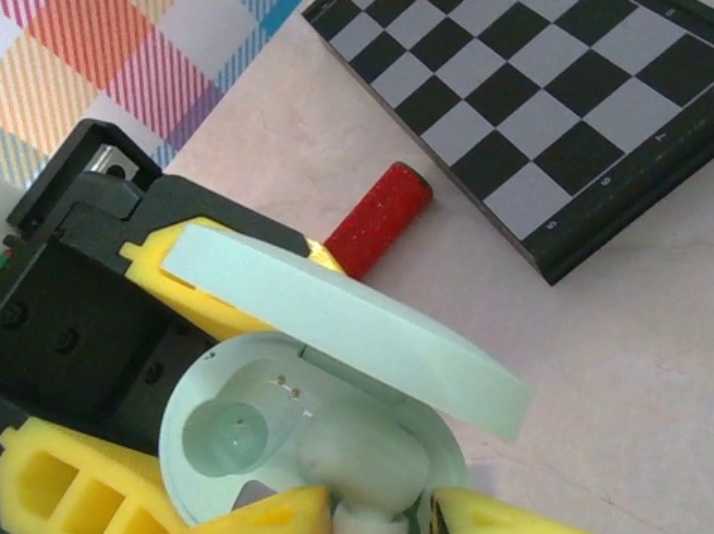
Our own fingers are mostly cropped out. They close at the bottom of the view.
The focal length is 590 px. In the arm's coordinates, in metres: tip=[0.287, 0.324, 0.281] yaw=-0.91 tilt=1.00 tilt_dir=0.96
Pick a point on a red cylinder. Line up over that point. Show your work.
Red cylinder: at (400, 195)
Where the gripper would land: (381, 516)
Error right in the image ≈ -0.089 m (measured in the arm's xy plane; from this camera angle, the point appears right of the landing spot)
Error up in the image ≈ 0.248 m
Image right, in the arm's axes = (cos(yaw), sin(yaw)) = (cos(-0.91), sin(-0.91)) = (0.614, -0.790)
Image up, in the arm's axes = (-sin(yaw), cos(yaw)) = (0.790, 0.614)
Move = error right × image right + error up × image up = -0.089 × (0.614, -0.790) + 0.248 × (0.790, 0.614) = (0.141, 0.223) m
Target = tip + move = (0.287, 0.324) + (0.141, 0.223) = (0.428, 0.547) m
Length of the move = √(0.141² + 0.223²) = 0.264 m
Lined up before moving (within 0.02 m)? 0.264 ≥ 0.02, so no
